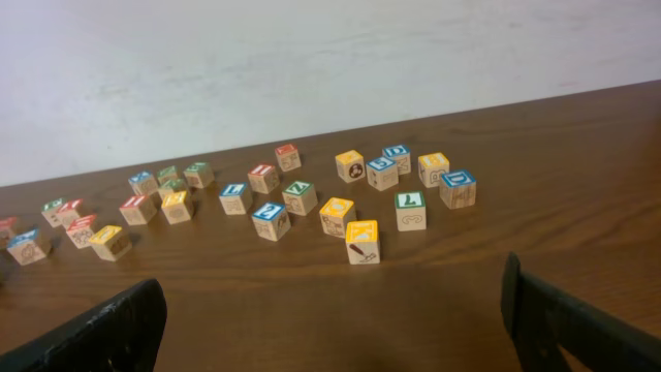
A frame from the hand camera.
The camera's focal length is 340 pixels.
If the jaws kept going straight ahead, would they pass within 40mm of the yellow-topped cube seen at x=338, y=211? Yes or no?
no
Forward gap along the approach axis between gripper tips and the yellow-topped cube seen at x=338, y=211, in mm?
246
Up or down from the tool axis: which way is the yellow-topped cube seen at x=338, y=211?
down
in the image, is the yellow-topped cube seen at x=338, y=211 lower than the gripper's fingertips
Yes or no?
no
